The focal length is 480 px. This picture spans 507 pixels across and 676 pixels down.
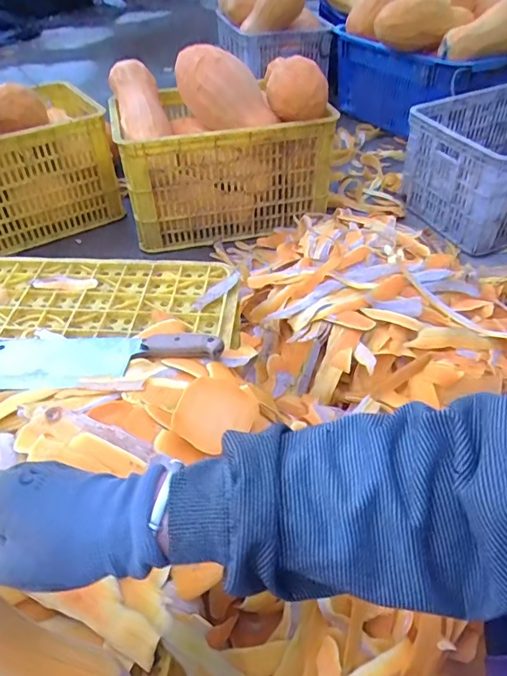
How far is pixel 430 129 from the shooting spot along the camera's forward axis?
1.45m

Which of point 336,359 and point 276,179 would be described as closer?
point 336,359

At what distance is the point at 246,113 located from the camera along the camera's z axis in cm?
124.8

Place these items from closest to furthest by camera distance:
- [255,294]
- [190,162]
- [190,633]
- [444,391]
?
[190,633], [444,391], [255,294], [190,162]

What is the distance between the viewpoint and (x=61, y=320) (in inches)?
25.95

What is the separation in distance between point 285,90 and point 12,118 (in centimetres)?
70.8

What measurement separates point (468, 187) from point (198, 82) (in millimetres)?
765

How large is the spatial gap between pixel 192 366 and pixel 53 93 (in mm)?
1416

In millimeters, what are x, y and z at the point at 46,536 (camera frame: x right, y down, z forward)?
(-109, 105, 253)

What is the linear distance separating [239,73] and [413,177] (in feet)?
2.08

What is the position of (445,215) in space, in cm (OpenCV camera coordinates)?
(54.5, -34.8, 136.2)

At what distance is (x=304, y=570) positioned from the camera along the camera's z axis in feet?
0.87

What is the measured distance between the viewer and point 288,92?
4.158 ft

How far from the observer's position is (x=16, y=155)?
1.25 meters

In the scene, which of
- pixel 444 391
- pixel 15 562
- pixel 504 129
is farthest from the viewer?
pixel 504 129

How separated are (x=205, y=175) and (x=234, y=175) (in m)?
0.07

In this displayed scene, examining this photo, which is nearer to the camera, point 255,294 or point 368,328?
point 368,328

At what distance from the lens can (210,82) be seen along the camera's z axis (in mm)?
1221

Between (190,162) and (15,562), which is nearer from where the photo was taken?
(15,562)

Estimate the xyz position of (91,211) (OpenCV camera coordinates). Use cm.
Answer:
(-47.2, -36.9, 139.4)

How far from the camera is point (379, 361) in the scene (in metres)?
0.72

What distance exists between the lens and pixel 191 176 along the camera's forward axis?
1.25m

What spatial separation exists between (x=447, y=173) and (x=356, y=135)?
0.98 metres
